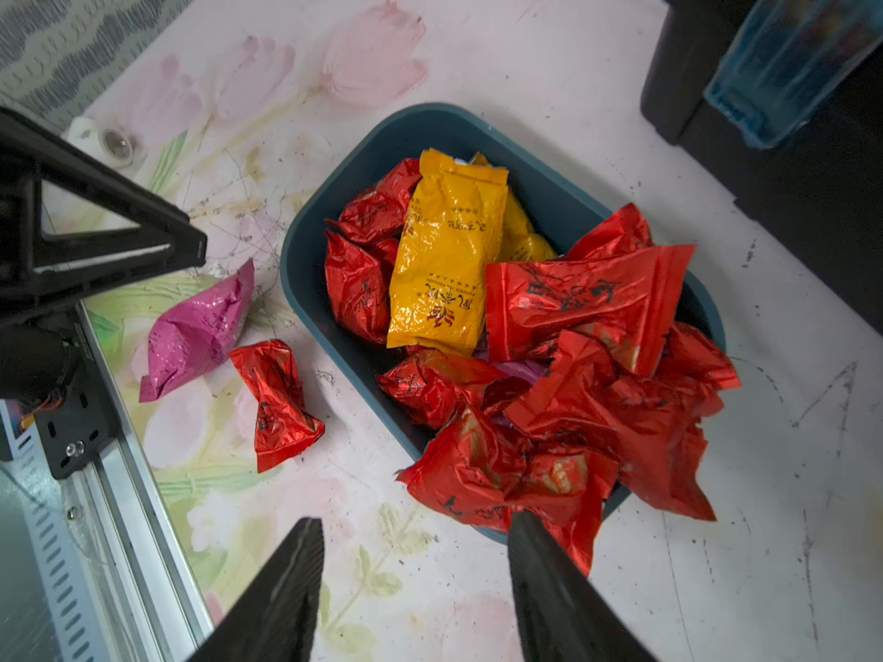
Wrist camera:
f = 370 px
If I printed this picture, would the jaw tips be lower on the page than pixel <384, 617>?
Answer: no
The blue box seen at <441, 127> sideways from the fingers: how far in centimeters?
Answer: right by 1.8
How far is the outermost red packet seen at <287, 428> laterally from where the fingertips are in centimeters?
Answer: left by 9.4
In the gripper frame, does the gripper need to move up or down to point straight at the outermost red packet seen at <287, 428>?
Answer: down
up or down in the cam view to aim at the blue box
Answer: up
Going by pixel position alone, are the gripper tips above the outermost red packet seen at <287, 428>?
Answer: no
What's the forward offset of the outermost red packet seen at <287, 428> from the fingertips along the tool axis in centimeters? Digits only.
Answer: 14.9
